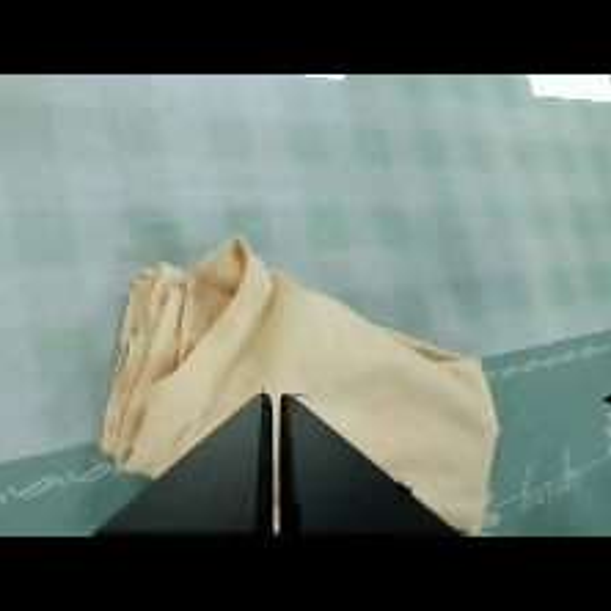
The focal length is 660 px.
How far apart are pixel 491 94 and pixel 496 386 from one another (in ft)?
1.061

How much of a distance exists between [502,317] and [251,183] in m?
0.291

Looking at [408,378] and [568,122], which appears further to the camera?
[568,122]

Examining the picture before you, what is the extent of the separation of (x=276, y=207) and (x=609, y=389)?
44.1cm

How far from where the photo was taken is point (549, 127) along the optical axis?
0.778 meters

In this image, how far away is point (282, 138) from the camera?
1.796 ft

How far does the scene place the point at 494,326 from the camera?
644 mm

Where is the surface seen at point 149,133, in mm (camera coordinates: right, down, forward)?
(-113, -125, 478)

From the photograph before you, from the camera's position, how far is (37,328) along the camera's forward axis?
399mm

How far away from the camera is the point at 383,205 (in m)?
0.597

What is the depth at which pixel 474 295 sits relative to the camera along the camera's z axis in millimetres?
639

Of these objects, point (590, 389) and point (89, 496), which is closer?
point (89, 496)

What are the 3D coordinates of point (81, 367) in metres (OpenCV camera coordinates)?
(-0.140, 0.039, 0.410)

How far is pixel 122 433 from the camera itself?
0.402 metres

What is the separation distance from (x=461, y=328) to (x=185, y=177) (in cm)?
29.1

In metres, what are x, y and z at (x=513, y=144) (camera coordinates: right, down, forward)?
(0.226, -0.176, 0.731)

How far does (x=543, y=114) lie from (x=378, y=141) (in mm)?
276

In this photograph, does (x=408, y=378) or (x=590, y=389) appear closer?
(x=408, y=378)

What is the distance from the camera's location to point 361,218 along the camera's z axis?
57.8cm

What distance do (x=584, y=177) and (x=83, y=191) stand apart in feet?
1.987

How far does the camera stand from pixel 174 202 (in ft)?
1.560
